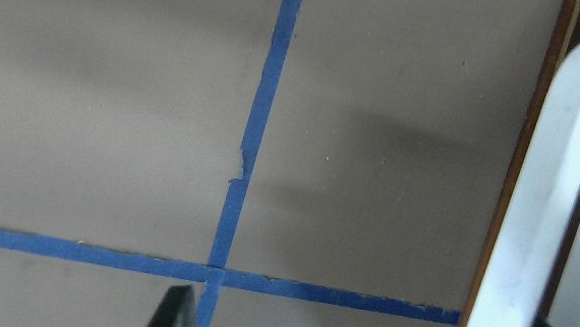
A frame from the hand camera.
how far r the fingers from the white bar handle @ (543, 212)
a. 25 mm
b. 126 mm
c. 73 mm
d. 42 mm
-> c
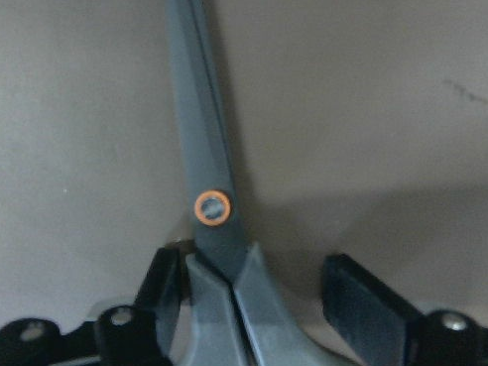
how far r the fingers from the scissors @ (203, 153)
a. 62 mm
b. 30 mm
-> a
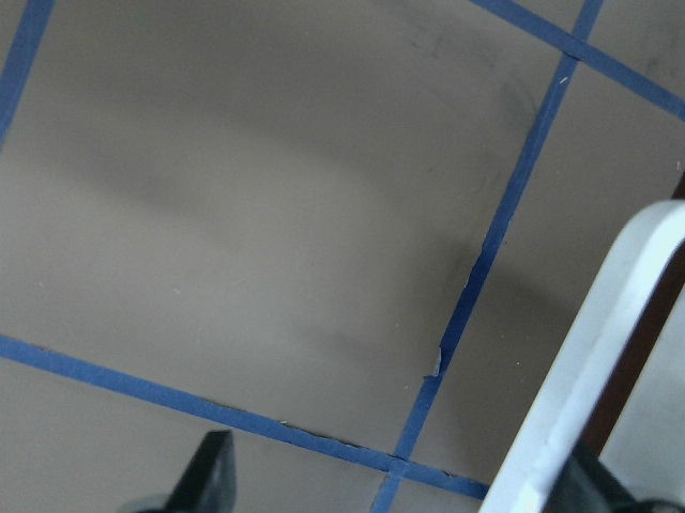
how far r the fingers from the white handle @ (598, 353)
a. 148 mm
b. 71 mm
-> b
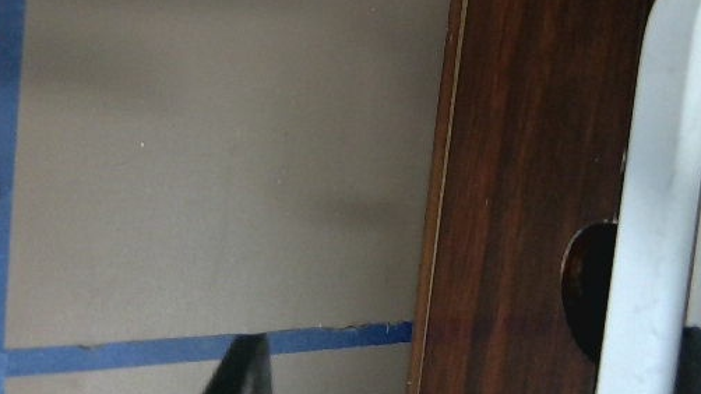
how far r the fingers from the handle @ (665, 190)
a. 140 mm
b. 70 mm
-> b
